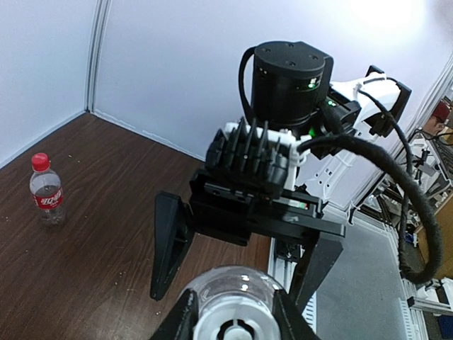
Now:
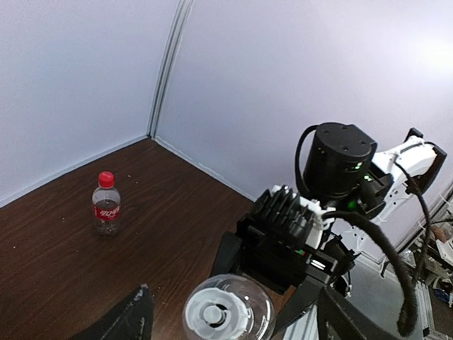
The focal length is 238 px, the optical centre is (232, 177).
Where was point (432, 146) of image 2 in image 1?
[394, 82]
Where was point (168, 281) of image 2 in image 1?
[129, 264]
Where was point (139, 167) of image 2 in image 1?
[79, 144]
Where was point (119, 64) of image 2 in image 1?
[46, 35]
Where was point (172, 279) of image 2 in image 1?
[132, 260]
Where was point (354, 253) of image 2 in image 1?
[323, 201]
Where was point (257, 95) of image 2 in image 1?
[197, 49]
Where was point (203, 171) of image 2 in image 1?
[148, 138]
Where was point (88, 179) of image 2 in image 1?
[26, 169]
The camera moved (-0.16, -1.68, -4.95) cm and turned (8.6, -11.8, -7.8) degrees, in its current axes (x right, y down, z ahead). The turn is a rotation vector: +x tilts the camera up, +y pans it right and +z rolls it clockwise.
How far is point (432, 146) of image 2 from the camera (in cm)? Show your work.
In image 1: (394, 82)
Lens distortion: too large to triangulate
Estimated depth ~ 32.7 cm
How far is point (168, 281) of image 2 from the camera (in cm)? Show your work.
In image 1: (129, 264)
Lens distortion: too large to triangulate
Estimated depth ~ 45.4 cm
